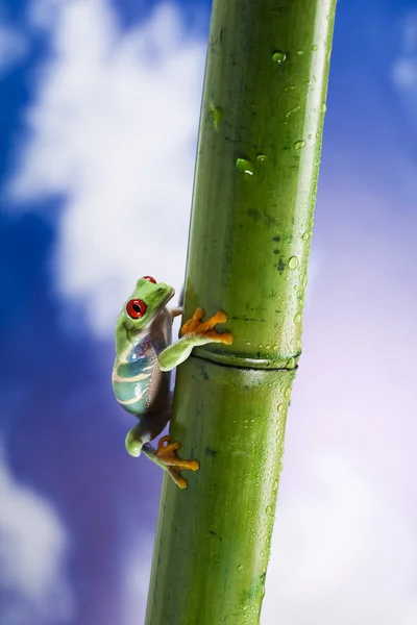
Input: please estimate depth for the frog seen at (155, 368)
(in cm) Round it. Number only.
Output: 31
